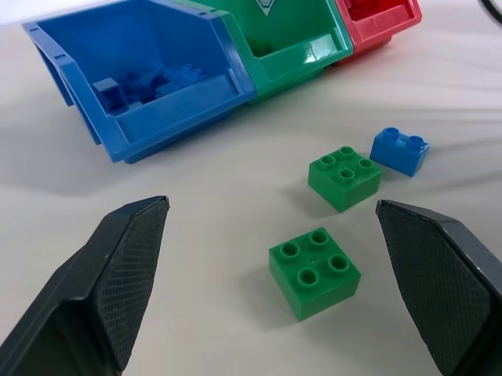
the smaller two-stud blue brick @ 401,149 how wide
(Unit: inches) roughly 1.3 inches
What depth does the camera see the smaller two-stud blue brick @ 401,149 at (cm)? roughly 20.1 centimetres
